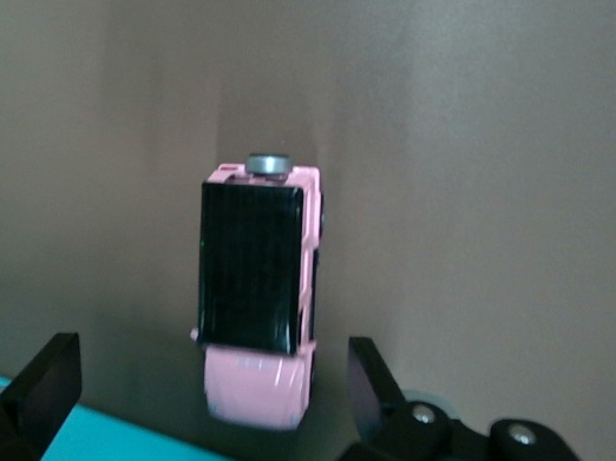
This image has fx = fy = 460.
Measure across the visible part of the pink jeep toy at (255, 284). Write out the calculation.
Real size: about 12.0 cm
Edges: (248, 424), (263, 155)
Apparent size = sqrt((263 - 248)^2 + (424 - 155)^2) = 269 px
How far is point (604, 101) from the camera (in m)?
0.199
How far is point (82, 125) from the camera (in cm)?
25.1
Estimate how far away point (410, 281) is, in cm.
22.1
